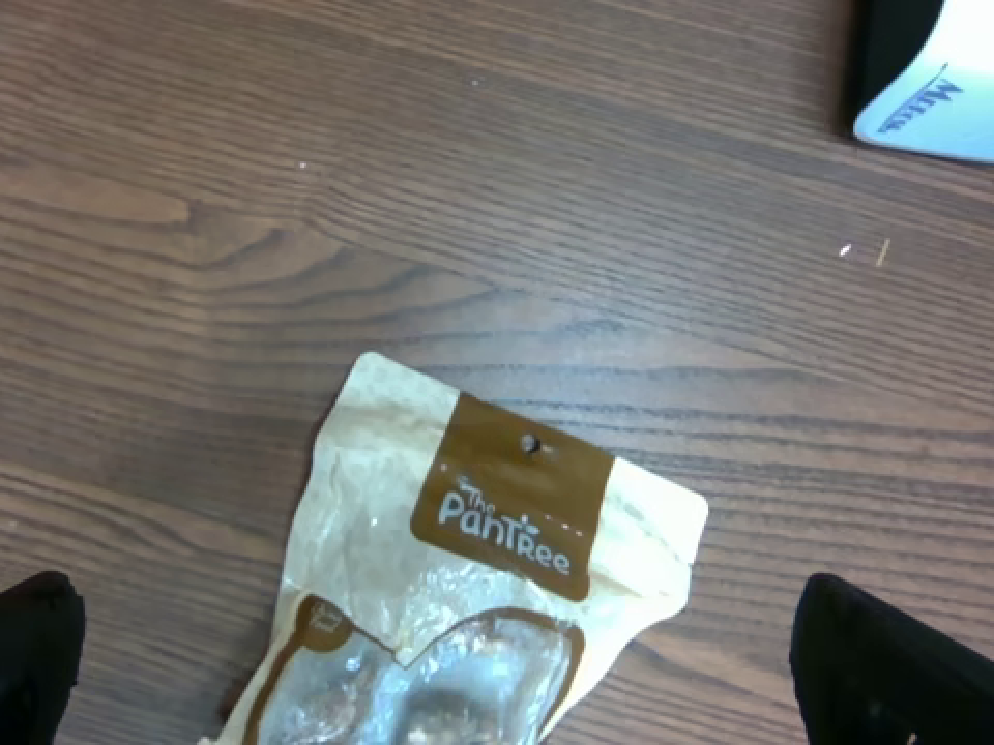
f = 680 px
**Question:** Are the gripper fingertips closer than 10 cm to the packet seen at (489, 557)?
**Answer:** No.

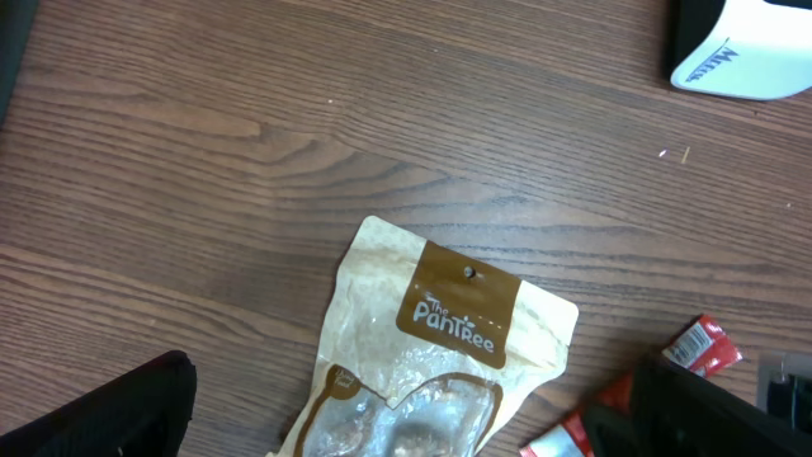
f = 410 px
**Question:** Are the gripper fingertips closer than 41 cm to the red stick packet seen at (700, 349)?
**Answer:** Yes.

